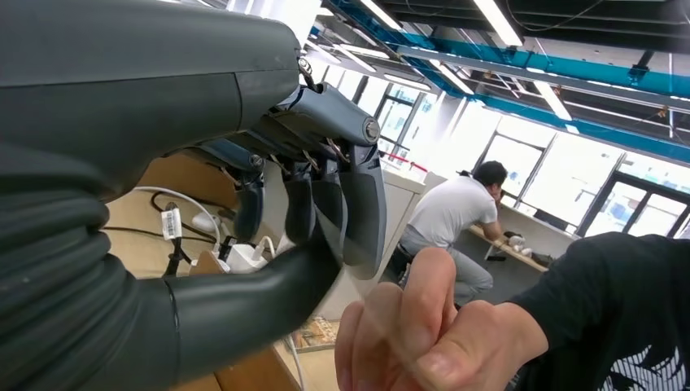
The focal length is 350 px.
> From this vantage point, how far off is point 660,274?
~19.6 inches
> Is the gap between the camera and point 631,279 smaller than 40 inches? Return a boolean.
true
